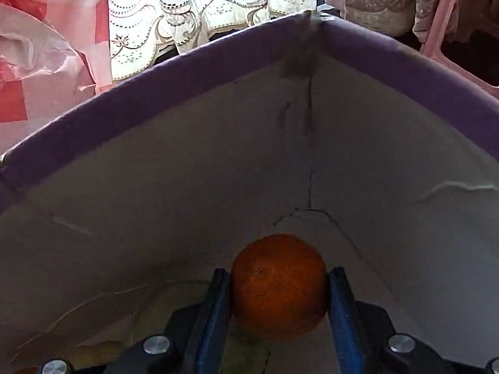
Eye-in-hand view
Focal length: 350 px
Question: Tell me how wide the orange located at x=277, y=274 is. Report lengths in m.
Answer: ~0.032m

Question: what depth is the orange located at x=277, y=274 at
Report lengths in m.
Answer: ~0.111m

